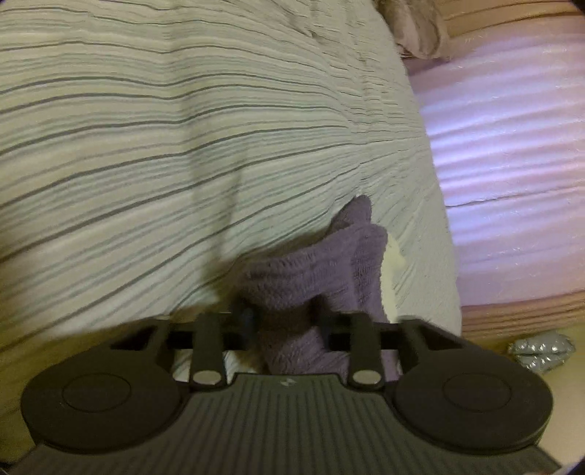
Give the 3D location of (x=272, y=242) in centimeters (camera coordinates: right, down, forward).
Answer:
(-0.9, 0.5, 15.9)

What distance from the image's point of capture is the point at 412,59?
3.708 ft

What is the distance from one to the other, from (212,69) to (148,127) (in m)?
0.059

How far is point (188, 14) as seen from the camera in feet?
0.383

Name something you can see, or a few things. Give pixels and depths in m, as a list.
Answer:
- striped bed (145,146): 0.101 m

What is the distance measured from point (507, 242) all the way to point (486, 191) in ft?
1.189

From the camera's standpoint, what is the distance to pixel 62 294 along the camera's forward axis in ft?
0.223

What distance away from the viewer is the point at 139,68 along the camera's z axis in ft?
0.314

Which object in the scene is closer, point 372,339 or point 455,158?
point 372,339

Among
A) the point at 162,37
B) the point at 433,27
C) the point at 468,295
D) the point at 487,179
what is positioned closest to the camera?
the point at 162,37

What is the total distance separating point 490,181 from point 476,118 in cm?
35.0

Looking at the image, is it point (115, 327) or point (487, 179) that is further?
point (487, 179)

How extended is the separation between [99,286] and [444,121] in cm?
156.5

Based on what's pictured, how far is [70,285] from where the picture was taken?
71 mm

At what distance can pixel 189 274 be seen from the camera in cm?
11.4

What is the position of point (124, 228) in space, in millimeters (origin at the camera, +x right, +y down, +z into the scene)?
(-62, -2, 92)

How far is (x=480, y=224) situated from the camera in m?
1.303

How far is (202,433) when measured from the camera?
4.0 centimetres
